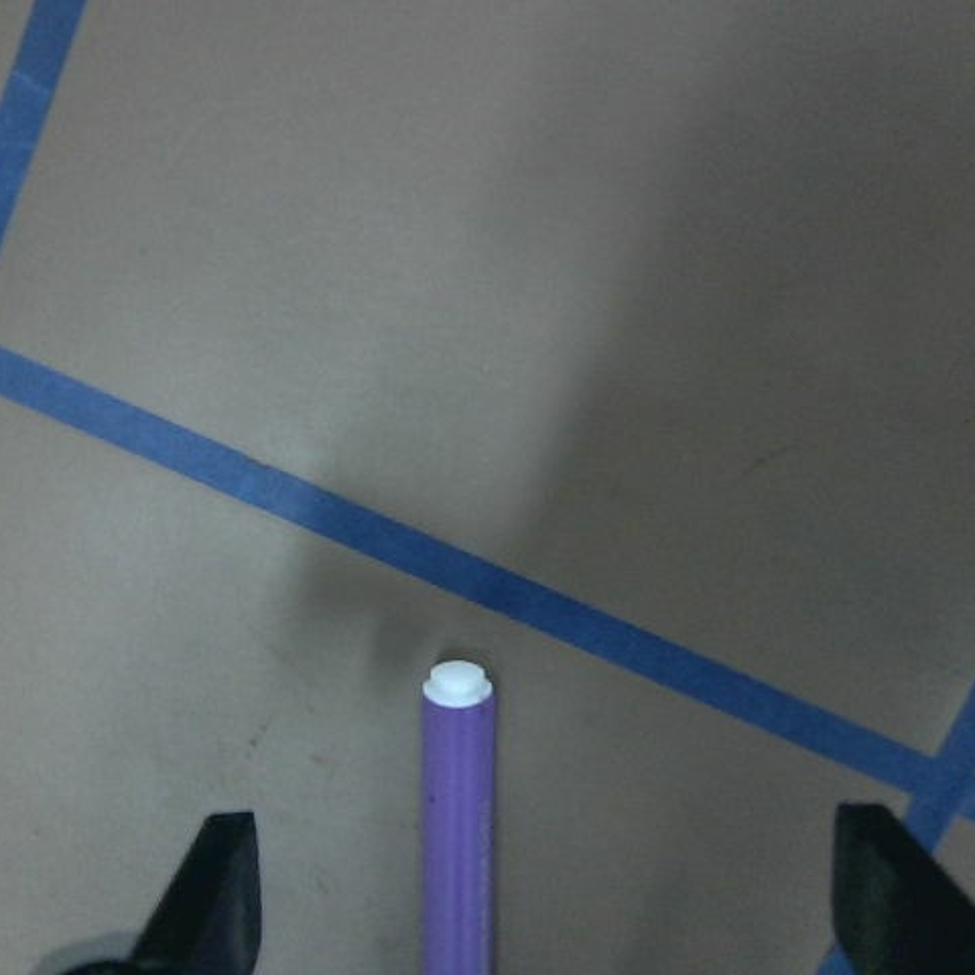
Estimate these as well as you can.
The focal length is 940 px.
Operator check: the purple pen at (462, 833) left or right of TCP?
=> Easy: left.
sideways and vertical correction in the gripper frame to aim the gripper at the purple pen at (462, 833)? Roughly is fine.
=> Go 1 centimeter to the left and 2 centimeters down.
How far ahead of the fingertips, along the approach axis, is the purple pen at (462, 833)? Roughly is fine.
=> About 4 centimeters along the axis.
